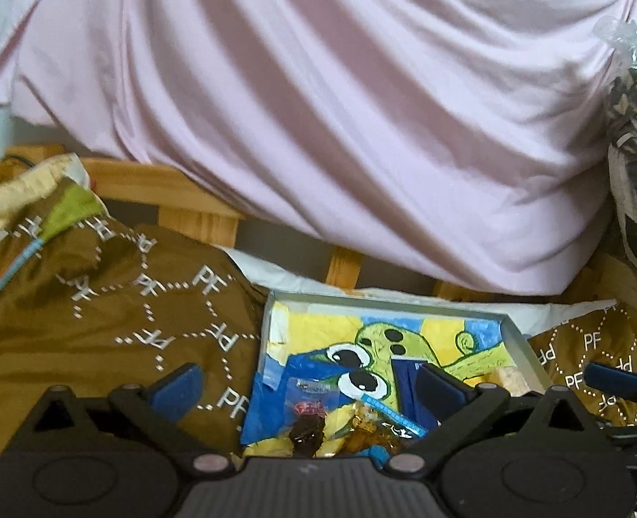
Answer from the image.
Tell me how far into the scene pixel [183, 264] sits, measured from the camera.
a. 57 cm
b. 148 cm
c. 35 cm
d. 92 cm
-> c
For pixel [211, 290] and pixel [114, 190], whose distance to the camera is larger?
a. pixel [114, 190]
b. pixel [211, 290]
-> a
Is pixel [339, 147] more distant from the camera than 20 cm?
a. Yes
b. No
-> a
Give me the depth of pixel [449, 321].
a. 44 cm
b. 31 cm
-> a
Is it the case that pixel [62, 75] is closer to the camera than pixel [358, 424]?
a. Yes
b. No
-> b
